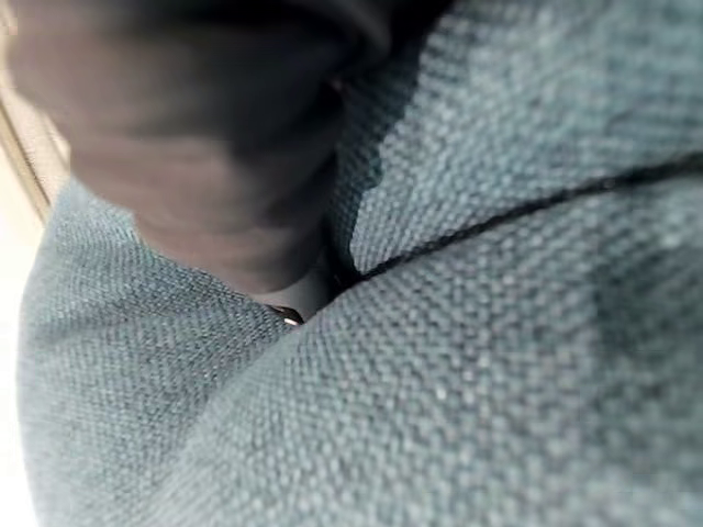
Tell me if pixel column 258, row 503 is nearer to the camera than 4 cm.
no
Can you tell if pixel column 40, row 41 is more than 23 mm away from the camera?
yes
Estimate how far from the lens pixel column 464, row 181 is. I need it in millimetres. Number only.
62
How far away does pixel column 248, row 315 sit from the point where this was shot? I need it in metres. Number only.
0.094
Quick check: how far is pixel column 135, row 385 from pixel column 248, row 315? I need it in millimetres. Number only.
33
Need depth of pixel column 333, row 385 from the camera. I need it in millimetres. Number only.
69
